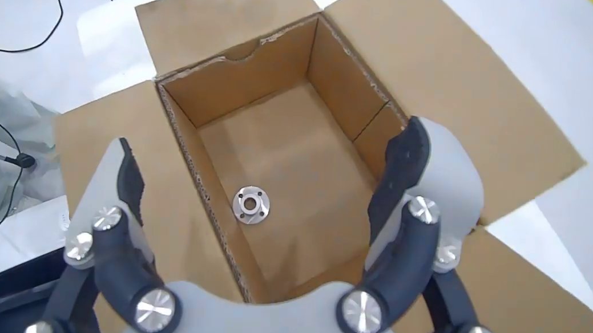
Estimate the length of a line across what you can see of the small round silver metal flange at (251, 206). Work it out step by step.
Real span: about 5.6 cm
Edges: (251, 186), (251, 224)
Span in pixels = 224 - 186 = 38 px
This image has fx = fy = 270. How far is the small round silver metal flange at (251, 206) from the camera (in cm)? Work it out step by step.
Depth = focal length * real span / span in pixels = 270 * 5.6 / 38 = 39.8 cm
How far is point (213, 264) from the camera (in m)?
0.250
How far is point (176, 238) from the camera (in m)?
0.256
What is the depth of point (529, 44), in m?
1.221
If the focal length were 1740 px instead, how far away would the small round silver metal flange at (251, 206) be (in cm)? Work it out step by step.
Depth = focal length * real span / span in pixels = 1740 * 5.6 / 38 = 256.4 cm
